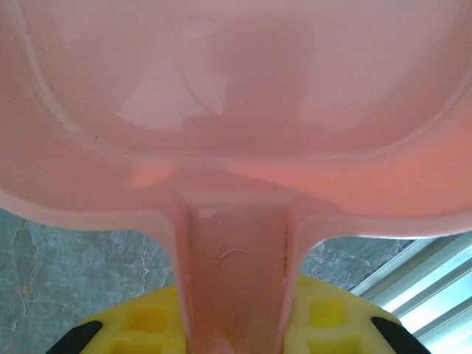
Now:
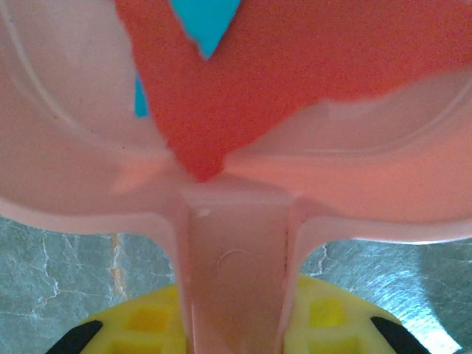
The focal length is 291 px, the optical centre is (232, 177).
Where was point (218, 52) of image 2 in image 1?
out of view
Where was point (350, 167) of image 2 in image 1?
moved
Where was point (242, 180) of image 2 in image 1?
moved
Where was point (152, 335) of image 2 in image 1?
on the gripper
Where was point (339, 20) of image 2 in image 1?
out of view
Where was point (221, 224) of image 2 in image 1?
moved
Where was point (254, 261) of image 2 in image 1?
moved
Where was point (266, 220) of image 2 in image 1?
moved
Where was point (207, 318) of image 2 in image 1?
moved
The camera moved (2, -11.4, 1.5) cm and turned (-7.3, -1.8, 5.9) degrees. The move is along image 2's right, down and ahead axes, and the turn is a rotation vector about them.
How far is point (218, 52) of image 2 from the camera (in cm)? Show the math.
Match in image 1: out of view, so can't triangulate
Depth by eye ≈ 7.0 cm
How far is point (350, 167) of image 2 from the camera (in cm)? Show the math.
Match in image 1: it moved, so can't triangulate
Depth by eye ≈ 7.8 cm
